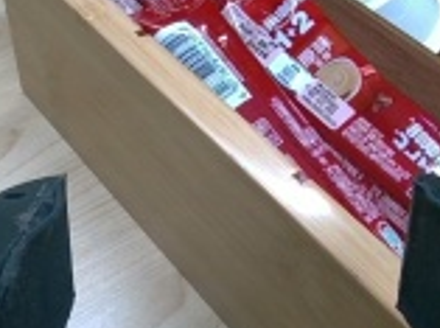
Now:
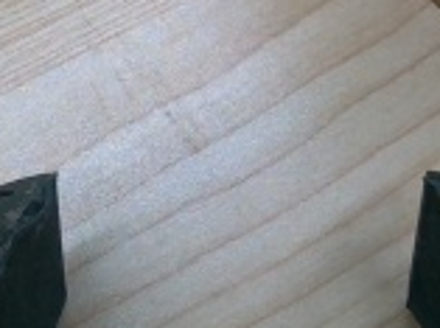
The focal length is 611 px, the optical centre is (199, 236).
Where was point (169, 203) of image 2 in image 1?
out of view
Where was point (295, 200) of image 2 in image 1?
out of view
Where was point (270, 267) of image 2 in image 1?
out of view
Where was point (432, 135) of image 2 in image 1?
out of view
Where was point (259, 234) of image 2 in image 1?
out of view
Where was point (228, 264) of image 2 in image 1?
out of view
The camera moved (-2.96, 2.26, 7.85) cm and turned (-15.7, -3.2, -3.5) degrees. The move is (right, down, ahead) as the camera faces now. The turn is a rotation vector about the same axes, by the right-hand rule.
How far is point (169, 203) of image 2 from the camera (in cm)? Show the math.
In image 1: out of view, so can't triangulate
Estimated depth ≈ 11.2 cm
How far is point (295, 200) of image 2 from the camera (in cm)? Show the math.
In image 1: out of view, so can't triangulate
Estimated depth ≈ 11.3 cm
